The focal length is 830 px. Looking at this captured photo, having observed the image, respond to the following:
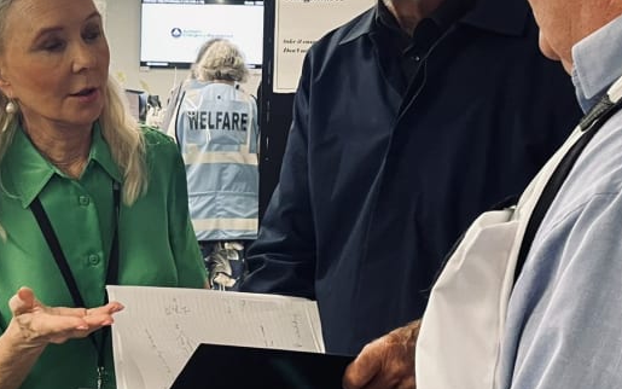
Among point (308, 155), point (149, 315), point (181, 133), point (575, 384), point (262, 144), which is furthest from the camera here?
point (181, 133)

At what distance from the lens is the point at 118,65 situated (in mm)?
13878

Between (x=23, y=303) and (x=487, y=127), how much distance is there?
75 cm

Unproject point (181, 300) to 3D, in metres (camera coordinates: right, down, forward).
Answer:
(-0.17, 0.14, 1.09)

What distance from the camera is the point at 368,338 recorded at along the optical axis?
4.65 ft

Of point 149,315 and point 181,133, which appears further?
point 181,133

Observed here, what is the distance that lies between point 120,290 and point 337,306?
18.4 inches

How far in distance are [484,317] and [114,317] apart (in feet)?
1.73

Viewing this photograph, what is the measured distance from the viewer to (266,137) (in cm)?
280

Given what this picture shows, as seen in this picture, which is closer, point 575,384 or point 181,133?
point 575,384

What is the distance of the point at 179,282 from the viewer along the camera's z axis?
55.9 inches

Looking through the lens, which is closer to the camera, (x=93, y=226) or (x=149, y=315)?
(x=149, y=315)

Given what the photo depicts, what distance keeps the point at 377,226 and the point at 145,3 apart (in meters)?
12.5

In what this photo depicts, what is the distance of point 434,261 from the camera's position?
4.53ft

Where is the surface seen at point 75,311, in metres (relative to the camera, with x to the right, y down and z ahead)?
(-0.31, 0.15, 1.07)

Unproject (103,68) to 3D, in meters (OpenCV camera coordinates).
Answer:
(-0.35, -0.21, 1.35)

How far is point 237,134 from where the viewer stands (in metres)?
4.29

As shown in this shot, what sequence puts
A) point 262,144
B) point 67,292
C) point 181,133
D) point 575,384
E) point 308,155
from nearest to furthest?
1. point 575,384
2. point 67,292
3. point 308,155
4. point 262,144
5. point 181,133

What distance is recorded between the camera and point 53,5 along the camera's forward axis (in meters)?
1.30

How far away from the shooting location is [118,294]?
1.09 m

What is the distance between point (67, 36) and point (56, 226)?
0.31 meters

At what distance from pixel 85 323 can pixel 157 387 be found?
0.41 ft

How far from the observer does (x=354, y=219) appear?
4.78ft
